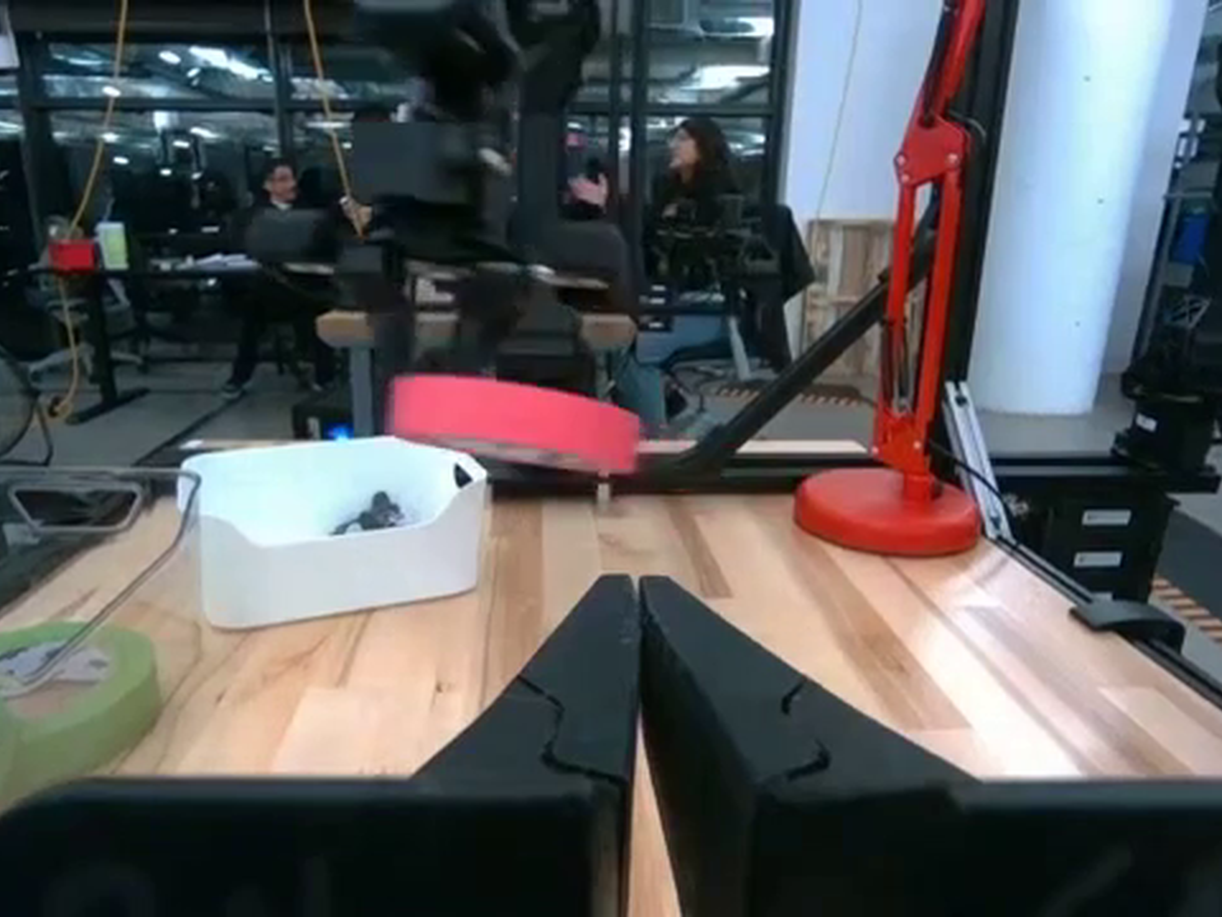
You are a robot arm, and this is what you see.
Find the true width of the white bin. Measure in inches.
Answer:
In reality, the white bin is 7.0 inches wide.
